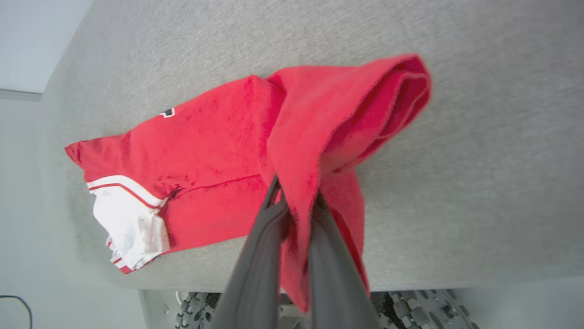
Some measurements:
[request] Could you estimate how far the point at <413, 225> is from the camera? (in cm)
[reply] Roughly 14.7 cm.
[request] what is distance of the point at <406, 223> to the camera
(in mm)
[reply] About 149 mm.
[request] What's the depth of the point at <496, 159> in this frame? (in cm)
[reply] 11.9 cm or so.
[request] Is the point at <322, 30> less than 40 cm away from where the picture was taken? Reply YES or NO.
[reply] YES
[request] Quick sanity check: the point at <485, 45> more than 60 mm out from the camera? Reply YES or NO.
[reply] YES
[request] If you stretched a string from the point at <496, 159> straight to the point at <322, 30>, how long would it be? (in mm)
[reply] Roughly 134 mm in a straight line.
